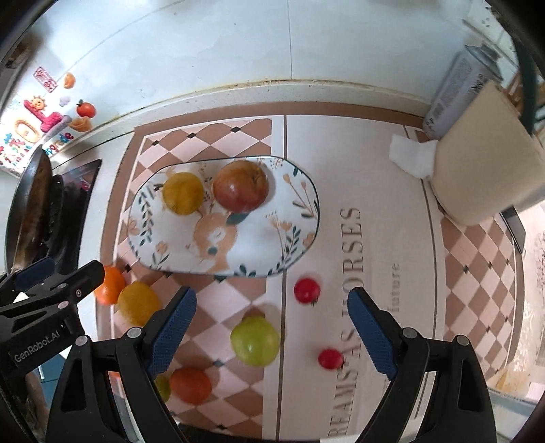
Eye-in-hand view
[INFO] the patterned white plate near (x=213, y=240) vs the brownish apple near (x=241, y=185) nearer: The brownish apple.
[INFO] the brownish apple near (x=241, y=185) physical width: 6 centimetres.
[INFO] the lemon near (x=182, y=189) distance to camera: 24 centimetres.
